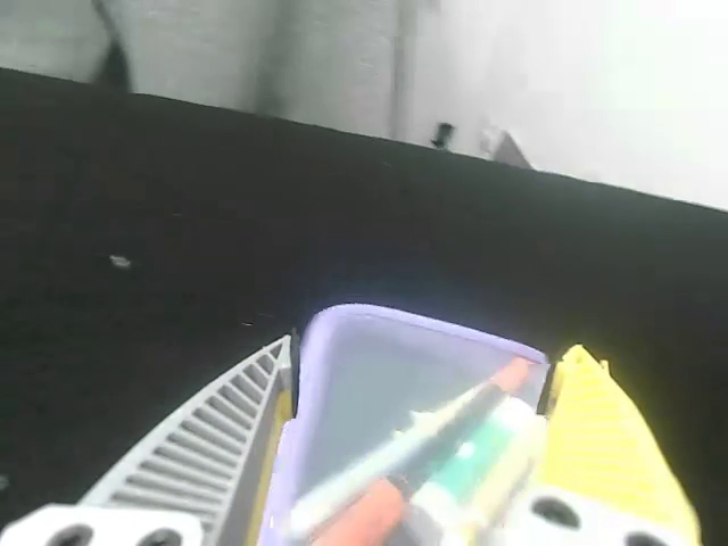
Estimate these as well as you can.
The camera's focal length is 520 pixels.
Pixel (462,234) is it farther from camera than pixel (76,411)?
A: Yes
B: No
A
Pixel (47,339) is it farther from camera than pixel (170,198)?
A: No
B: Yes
A
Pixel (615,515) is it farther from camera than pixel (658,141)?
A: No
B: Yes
A
